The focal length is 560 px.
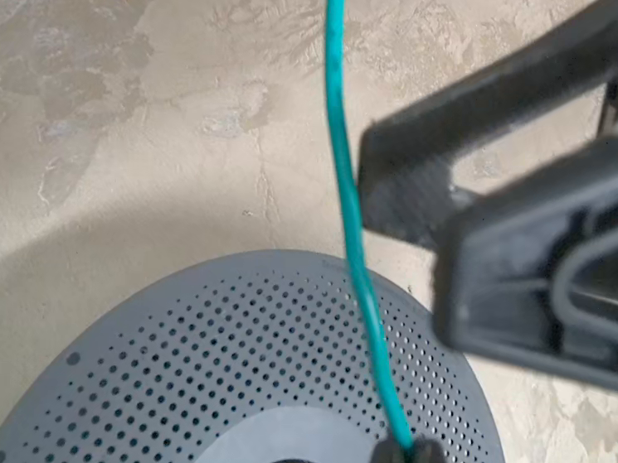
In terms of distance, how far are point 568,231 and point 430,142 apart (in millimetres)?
27

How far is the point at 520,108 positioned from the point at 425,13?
12.66 inches

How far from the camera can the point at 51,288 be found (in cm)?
27.2

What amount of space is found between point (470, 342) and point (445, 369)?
193 millimetres

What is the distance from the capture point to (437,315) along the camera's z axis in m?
0.066

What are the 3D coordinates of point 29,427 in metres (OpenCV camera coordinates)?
(-0.082, 0.054, 0.199)

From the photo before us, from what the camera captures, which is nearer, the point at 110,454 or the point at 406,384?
the point at 110,454

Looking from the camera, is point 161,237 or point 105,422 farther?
point 161,237

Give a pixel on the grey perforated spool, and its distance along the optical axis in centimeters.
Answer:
[98, 449], 20.3 centimeters

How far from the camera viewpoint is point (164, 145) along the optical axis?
0.982ft

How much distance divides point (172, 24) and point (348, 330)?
0.186m

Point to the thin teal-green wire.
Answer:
(336, 21)

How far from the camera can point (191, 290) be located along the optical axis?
0.221 metres

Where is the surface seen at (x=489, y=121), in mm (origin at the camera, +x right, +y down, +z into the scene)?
(29, -17, 84)

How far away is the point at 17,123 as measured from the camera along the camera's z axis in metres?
0.280

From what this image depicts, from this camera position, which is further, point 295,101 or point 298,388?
point 295,101

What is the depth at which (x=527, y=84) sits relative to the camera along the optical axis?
0.084 meters

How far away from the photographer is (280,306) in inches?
9.17

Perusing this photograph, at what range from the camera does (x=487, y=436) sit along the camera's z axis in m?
0.248
